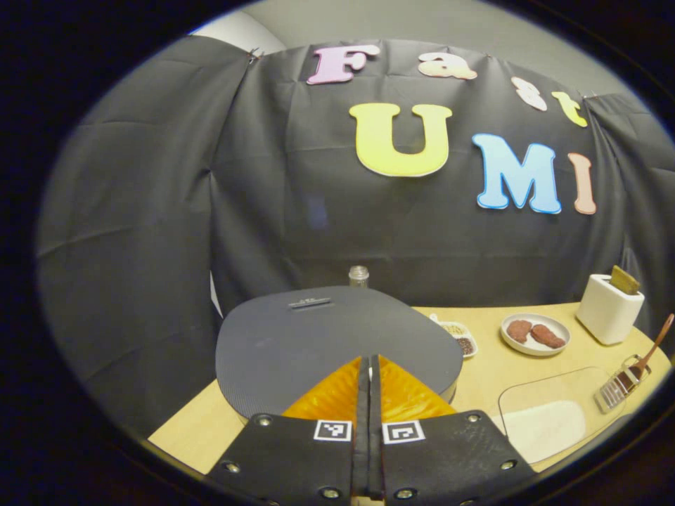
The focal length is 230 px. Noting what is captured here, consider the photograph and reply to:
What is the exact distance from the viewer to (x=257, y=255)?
790mm

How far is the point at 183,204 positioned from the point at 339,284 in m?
0.652

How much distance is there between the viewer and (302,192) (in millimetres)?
707

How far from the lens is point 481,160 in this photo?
573mm

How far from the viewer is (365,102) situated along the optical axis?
619 mm

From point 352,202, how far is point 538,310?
72.6 centimetres

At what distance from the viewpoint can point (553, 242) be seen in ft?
1.788

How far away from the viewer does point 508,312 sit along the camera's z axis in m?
0.511

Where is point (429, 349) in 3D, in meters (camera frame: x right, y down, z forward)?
(0.070, 0.088, 0.152)

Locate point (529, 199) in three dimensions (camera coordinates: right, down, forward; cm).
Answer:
(65.8, -22.2, 54.8)

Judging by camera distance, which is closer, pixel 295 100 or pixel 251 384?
pixel 251 384

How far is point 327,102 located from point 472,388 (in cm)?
100.9

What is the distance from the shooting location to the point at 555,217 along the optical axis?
20.68 inches

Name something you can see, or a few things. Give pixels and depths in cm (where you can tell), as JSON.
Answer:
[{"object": "rice cooker", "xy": [335, 344], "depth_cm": 17.1}, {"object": "clear container", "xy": [553, 400]}]

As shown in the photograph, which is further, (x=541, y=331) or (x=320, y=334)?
(x=541, y=331)

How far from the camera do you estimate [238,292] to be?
0.845m

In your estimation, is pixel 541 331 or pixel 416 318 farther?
pixel 541 331

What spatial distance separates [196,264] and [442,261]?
86.2 cm
